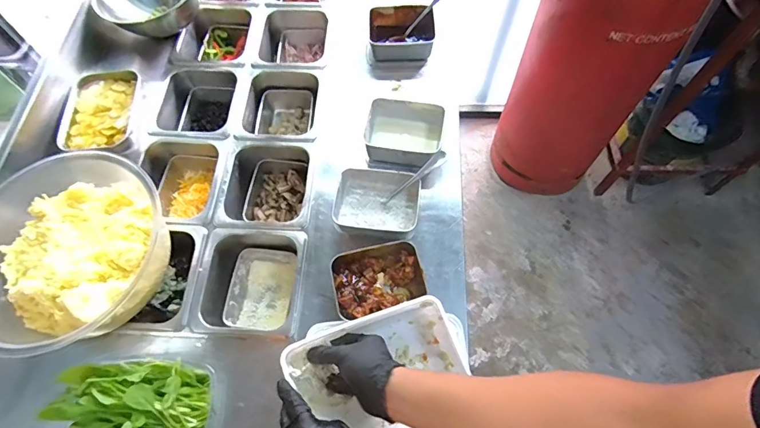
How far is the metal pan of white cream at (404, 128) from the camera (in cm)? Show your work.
Edges: (363, 133), (442, 133)
True size ≈ 13.9 cm
Size in the image = 442 − 363 = 79 px
Focal length ≈ 430 px
Depth = focal length × true size / size in the image = 430 × 13.9 / 79 = 75.7 cm
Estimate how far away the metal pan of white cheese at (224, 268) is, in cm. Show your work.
Edges: (191, 329), (304, 232)
True size ≈ 24.9 cm
Size in the image = √((304 − 191)² + (329 − 232)²) = 149 px
Depth = focal length × true size / size in the image = 430 × 24.9 / 149 = 71.9 cm
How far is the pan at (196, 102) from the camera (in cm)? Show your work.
Edges: (149, 132), (228, 132)
True size ≈ 16.1 cm
Size in the image = 228 − 149 = 79 px
Depth = focal length × true size / size in the image = 430 × 16.1 / 79 = 87.6 cm
